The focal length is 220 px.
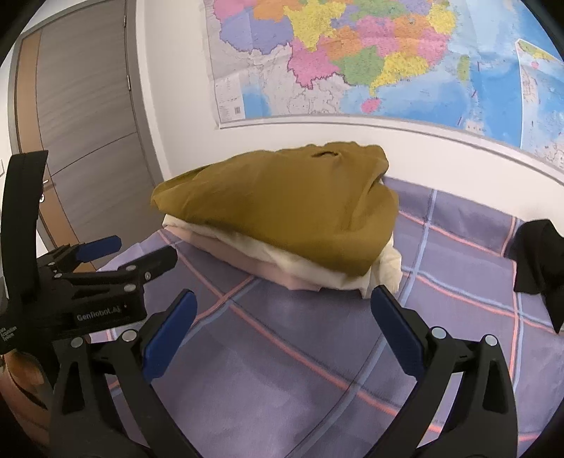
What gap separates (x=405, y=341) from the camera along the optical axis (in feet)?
0.225

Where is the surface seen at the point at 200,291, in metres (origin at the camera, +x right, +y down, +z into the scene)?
(-0.106, 0.082, 0.252)

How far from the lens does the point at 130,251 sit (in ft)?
1.137

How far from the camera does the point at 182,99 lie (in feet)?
2.466

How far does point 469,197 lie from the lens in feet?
0.863

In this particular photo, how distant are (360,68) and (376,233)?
30.3 centimetres

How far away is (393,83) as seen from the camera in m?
0.267

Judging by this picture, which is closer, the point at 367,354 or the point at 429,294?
the point at 367,354

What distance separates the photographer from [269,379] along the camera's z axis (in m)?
0.152

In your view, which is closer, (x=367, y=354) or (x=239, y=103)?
(x=367, y=354)

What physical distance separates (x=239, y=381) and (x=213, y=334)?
0.061 meters

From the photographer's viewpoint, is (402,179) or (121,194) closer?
(402,179)

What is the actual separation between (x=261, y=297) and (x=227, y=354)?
0.078 m

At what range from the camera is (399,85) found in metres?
0.262

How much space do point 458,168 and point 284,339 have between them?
0.356 m

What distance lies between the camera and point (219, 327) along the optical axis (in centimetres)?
20.4

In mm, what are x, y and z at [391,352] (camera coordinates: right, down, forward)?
(95, 112, 153)

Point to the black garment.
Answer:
(539, 261)
